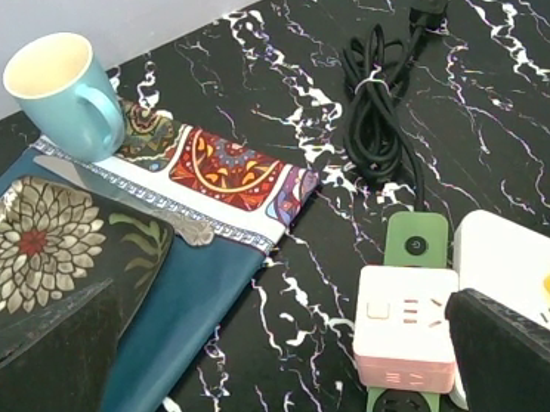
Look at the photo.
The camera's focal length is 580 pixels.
Q: Tell me the distance from the viewpoint to the point at (272, 334). Tell me briefly.
A: I'd estimate 17.4 inches.
Q: What's the distance from my viewpoint to the point at (108, 105)? Tell me briefly.
A: I'd say 19.3 inches.
Q: What's the distance from my viewpoint to the point at (269, 276)? Tell me briefly.
A: Close to 18.5 inches.
Q: Where along the depth axis is the point at (479, 362), counting from the camera? Tell me briefly.
A: Roughly 4.9 inches.
Q: Calculate the distance from the point at (232, 84) to the point at (37, 12). Tell me briefly.
A: That's roughly 8.1 inches.
